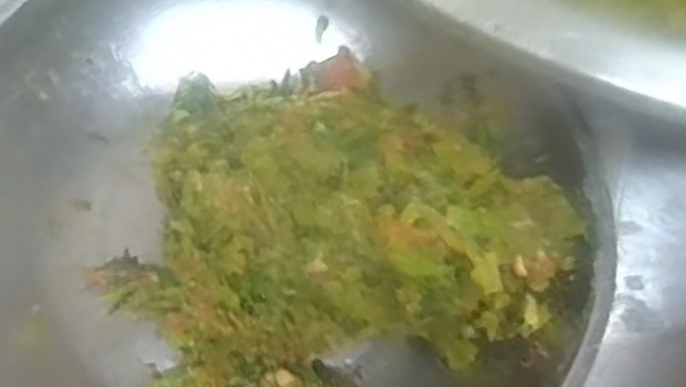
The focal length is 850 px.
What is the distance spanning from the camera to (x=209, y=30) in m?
0.376

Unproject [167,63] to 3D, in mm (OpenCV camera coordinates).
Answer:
(-78, -57, 374)

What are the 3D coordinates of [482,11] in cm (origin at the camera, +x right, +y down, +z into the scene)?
(4.2, -5.6, 27.9)

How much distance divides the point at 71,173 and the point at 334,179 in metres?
0.125

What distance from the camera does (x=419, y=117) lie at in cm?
31.3

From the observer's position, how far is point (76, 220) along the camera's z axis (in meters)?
0.341

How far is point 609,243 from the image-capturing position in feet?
1.057

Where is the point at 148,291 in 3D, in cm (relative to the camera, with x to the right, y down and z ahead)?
(-7.5, 3.8, 32.0)

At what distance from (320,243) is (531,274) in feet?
0.230

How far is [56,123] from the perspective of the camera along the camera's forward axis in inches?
13.63

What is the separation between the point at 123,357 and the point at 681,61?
0.219 meters

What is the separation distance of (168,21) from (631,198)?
239mm

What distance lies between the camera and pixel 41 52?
34.3 cm

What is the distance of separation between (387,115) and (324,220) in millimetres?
55

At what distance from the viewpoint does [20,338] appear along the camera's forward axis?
0.979 feet

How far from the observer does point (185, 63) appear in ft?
1.239

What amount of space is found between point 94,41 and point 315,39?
97mm

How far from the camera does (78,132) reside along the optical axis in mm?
352
